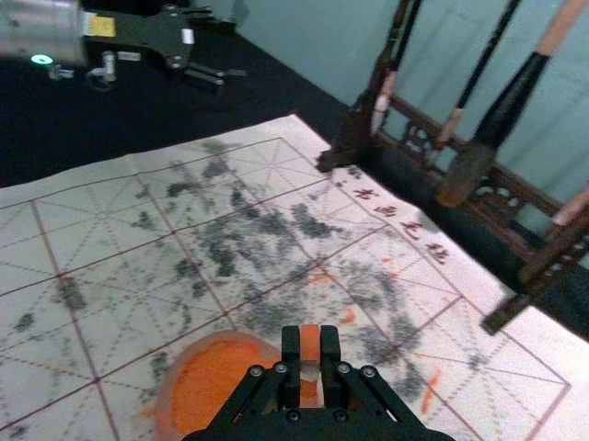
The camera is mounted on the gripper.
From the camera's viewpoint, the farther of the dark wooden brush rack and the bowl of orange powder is the dark wooden brush rack.
